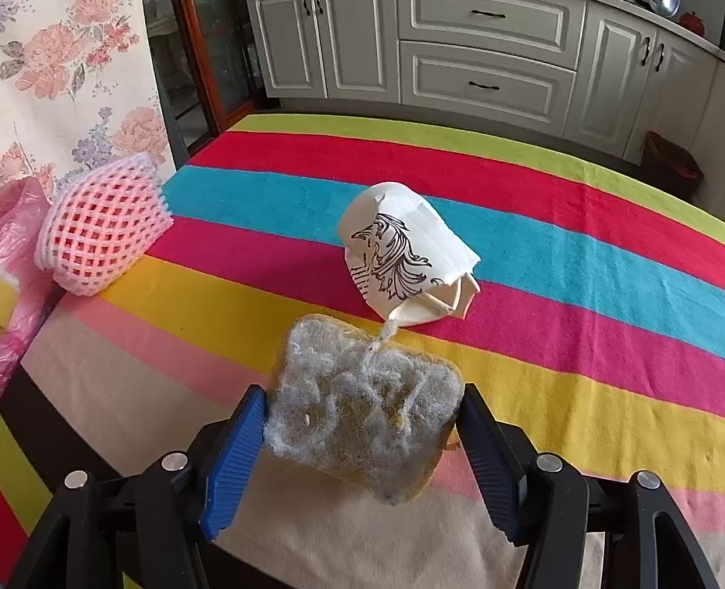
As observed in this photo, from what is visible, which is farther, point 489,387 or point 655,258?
point 655,258

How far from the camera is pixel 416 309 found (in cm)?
13.9

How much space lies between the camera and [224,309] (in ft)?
0.633

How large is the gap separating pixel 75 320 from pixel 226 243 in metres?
0.132

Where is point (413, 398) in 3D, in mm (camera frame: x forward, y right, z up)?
(103, 15, -31)

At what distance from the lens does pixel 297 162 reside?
282 mm

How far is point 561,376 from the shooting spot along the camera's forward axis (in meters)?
0.151

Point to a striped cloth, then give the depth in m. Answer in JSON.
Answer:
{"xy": [592, 280], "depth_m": 0.184}

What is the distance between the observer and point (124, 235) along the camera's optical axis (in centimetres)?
19.7

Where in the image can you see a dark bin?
(671, 164)

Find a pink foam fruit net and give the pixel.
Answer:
(104, 225)

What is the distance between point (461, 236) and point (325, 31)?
1.602 m

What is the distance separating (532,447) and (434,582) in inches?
2.95

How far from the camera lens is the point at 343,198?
24.5 cm

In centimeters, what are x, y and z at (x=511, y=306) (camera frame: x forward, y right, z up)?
(17.8, 7.9, -0.6)

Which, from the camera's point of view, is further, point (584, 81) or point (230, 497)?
point (584, 81)

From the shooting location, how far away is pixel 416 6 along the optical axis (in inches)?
42.30

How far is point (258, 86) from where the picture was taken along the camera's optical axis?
178.9 centimetres

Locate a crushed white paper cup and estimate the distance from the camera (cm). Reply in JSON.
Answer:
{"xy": [409, 254], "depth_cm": 13.2}

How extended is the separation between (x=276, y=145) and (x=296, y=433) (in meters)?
0.277
